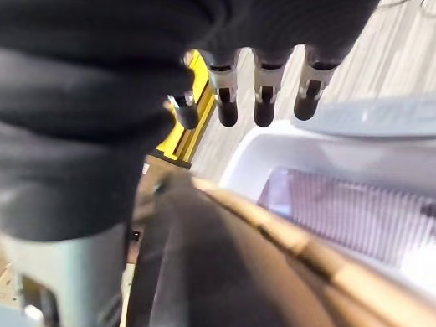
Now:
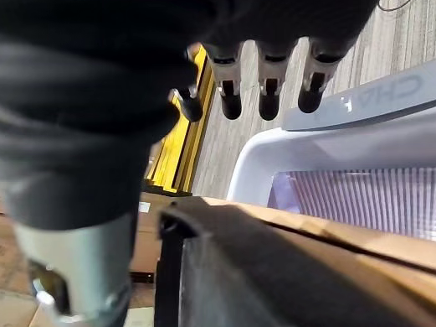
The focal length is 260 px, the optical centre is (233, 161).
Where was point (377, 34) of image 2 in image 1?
[411, 39]
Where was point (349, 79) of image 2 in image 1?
[371, 82]
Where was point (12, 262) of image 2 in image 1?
hidden
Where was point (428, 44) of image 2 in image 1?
out of view
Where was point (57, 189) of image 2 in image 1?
on the gripper
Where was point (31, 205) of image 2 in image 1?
on the gripper
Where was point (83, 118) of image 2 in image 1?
on the gripper
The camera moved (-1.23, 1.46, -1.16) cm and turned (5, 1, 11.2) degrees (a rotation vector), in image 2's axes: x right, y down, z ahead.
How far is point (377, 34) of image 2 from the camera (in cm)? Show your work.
In image 1: (411, 39)
Lens distortion: small
Corrected for the turn = (411, 39) rotated by (-5, -1, -11.2) degrees = (374, 37)
Shift in x = 374 - 377 = -3 px, too small to triangulate
Estimated depth ~ 85.6 cm
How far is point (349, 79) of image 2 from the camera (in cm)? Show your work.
In image 1: (371, 82)
Lens distortion: small
Corrected for the turn = (371, 82) rotated by (-5, -1, -11.2) degrees = (347, 83)
Shift in y = 83 - 79 = 4 px, too small to triangulate
Estimated depth ~ 90.4 cm
